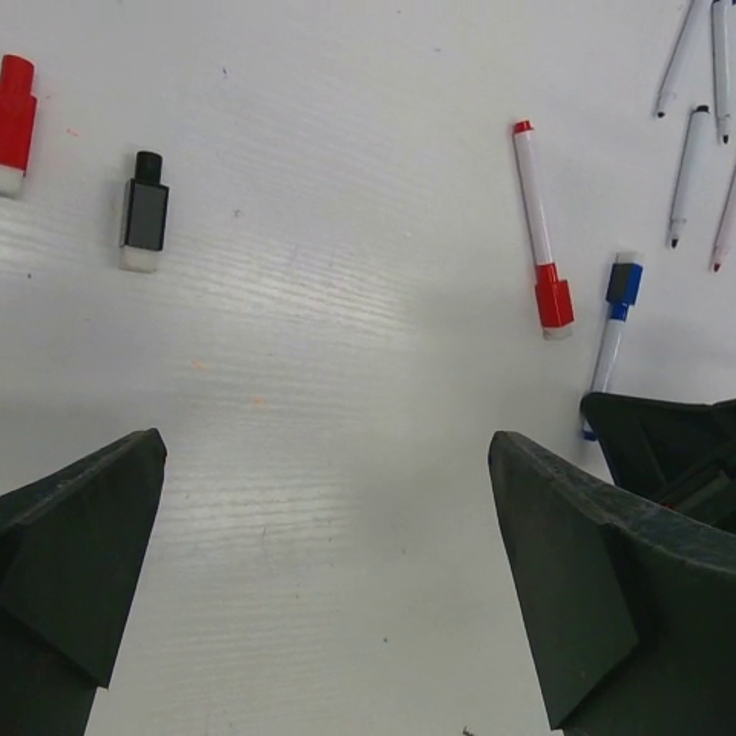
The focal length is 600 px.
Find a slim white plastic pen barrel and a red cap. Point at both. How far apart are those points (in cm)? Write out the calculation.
Slim white plastic pen barrel: at (701, 126), depth ≈ 36.6 cm
Red cap: at (9, 123), depth ≈ 18.2 cm
Difference in the image plane ≈ 33.0 cm
Depth difference = 36.6 − 18.2 = 18.4 cm
Total distance = √(difference in the image plane² + depth difference²) = √(33.0² + 18.4²) = 37.8 cm
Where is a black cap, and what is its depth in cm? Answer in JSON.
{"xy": [149, 161], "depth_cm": 20.4}
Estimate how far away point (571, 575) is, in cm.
9.9
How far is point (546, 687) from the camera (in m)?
0.11
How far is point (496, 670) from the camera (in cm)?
33.5
